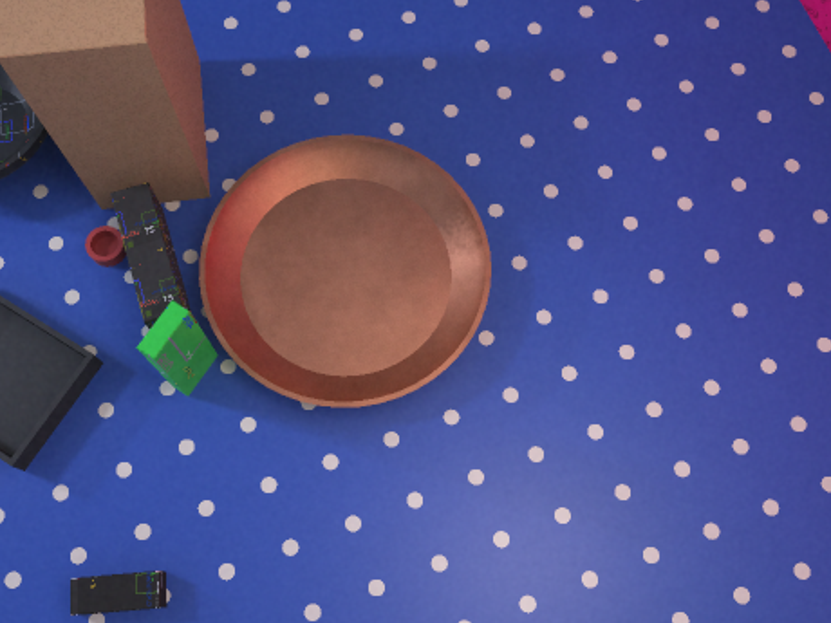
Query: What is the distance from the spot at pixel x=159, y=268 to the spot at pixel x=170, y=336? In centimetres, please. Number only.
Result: 10
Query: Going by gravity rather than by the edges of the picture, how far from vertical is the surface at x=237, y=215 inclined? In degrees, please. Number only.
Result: 53
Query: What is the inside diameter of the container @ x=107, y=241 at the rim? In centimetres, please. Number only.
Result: 2
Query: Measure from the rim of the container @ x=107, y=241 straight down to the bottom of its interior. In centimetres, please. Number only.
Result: 1
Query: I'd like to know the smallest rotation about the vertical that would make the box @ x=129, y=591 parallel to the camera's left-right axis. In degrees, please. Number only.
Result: 6
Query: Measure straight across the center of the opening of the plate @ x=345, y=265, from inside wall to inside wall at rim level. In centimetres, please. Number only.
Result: 22
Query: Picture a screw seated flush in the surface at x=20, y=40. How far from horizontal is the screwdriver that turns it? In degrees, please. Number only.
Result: 90
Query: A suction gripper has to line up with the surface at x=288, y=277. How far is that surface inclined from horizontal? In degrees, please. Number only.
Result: 0
